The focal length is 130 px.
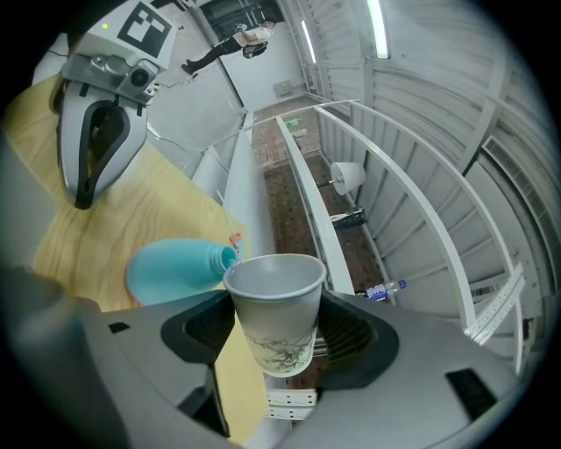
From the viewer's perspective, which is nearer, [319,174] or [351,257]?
[351,257]

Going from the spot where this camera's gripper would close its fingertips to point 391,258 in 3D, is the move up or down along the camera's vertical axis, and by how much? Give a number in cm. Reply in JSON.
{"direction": "down", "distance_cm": 16.3}

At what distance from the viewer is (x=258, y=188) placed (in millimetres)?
1197

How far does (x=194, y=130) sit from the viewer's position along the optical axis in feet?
4.370

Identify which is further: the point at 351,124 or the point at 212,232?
the point at 351,124

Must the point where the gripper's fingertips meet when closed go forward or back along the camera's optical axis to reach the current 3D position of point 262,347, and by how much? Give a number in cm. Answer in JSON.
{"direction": "back", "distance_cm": 4.5}

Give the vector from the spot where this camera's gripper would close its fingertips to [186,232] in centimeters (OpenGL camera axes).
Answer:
(-16.3, 3.7, -11.2)

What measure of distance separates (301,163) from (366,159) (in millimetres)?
427

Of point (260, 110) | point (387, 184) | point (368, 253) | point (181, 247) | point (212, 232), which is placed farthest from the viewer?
point (260, 110)

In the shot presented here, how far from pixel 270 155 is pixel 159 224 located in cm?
208.9

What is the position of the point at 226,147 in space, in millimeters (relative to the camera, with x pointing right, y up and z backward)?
(-921, 1381, -2118)

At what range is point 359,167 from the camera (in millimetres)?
698

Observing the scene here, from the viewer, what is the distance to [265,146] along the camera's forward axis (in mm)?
2187

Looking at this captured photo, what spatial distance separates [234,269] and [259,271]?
20 mm

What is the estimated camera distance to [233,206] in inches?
27.10

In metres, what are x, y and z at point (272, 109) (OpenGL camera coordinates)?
(-0.183, 3.811, -3.585)

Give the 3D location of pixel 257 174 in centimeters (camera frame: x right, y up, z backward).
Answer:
(-20.8, 50.2, -129.8)

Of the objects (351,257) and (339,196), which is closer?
(351,257)

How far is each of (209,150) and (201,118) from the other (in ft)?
2.861

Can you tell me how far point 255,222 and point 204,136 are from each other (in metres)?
1.630

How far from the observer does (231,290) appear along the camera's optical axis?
0.071 m

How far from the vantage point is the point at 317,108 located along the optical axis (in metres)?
1.057

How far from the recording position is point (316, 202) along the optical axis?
489mm

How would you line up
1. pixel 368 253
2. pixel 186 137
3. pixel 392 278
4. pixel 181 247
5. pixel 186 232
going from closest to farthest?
pixel 181 247, pixel 186 232, pixel 392 278, pixel 368 253, pixel 186 137

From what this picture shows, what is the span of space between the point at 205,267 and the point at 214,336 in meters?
0.050

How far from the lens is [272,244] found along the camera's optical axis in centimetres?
112.9

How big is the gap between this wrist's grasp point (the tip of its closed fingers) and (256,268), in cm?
2.0
